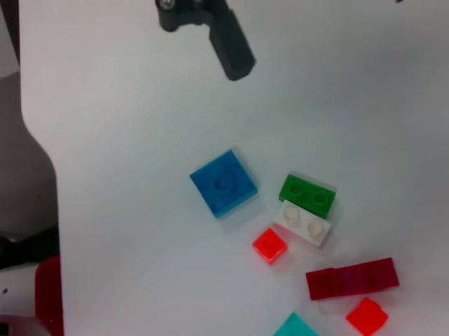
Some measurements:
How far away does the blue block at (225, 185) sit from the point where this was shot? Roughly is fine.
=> ~10 inches
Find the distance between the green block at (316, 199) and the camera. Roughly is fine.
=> ~10 inches
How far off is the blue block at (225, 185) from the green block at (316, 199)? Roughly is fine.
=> ~2 inches
